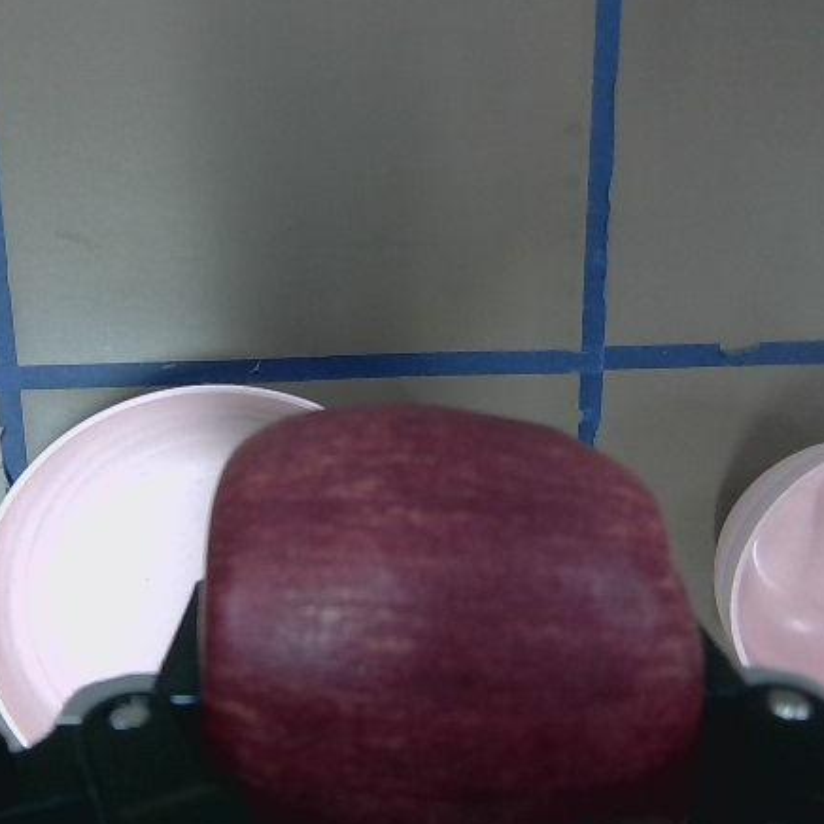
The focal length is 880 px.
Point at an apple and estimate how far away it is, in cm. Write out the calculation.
Location: (454, 666)
Edges: (203, 635), (698, 635)
Apparent size = 698 − 203 = 495 px
Actual size ≈ 6.8 cm
Depth = focal length × actual size ÷ apparent size = 880 × 6.8 ÷ 495 = 12.1 cm
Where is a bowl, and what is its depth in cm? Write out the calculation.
Location: (93, 549)
Edges: (1, 713), (202, 386)
Apparent size = √((202 − 1)² + (713 − 386)²) = 384 px
Actual size ≈ 16.0 cm
Depth = focal length × actual size ÷ apparent size = 880 × 16.0 ÷ 384 = 36.7 cm
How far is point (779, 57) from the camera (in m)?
0.349
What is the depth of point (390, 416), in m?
0.142
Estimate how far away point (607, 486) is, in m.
0.135
